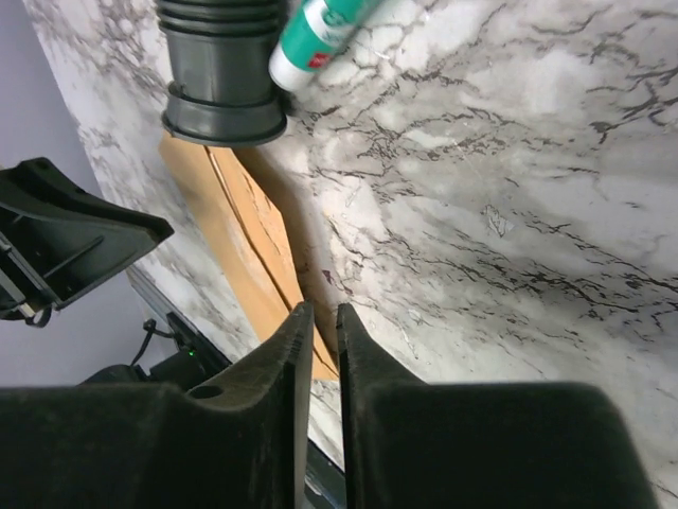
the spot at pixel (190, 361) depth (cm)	52.6
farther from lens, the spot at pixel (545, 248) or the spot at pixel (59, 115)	spot at pixel (59, 115)
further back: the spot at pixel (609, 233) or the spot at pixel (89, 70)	spot at pixel (89, 70)
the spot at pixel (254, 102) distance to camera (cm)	17.1
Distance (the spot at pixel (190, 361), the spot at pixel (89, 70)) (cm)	34.3
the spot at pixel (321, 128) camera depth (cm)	18.6
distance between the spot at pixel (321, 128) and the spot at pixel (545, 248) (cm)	10.7
